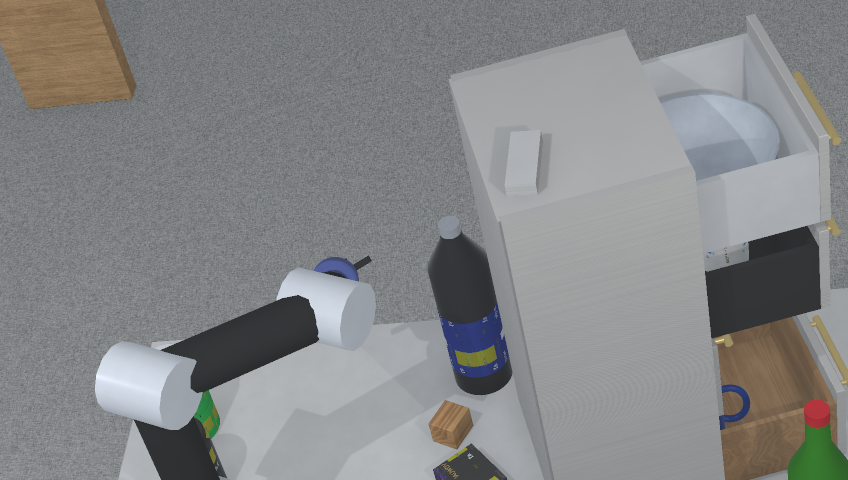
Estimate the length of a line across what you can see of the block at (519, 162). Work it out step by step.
Real size ≈ 3.8 cm
Edges: (507, 161), (540, 165)
Size in pixels = sqrt((540 - 507)^2 + (165 - 161)^2) = 33 px
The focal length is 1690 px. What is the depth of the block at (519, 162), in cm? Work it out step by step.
Depth = focal length * real size / size in pixels = 1690 * 3.8 / 33 = 194.6 cm
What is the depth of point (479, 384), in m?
2.49
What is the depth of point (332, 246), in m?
3.86
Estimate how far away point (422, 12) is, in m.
4.46
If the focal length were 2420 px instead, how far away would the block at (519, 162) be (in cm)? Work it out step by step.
Depth = focal length * real size / size in pixels = 2420 * 3.8 / 33 = 278.7 cm
